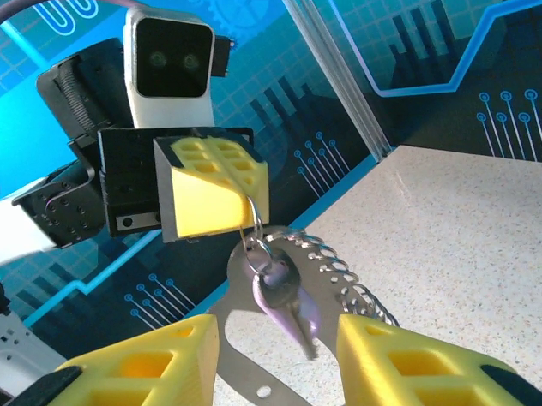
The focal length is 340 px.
Checking: how far is the point at (324, 350) from my camera right now? Use a full sentence.
Answer:
The photo places the point at (324, 350) at a depth of 0.505 m.
For this image, determine the depth of the point at (426, 255). Use a full sentence.
Answer:
The distance from the camera to the point at (426, 255) is 0.529 m.
How far away does the lilac key at (279, 298) sit from the point where this was shot? Use a full sentence.
Answer:
The depth of the lilac key at (279, 298) is 0.153 m.
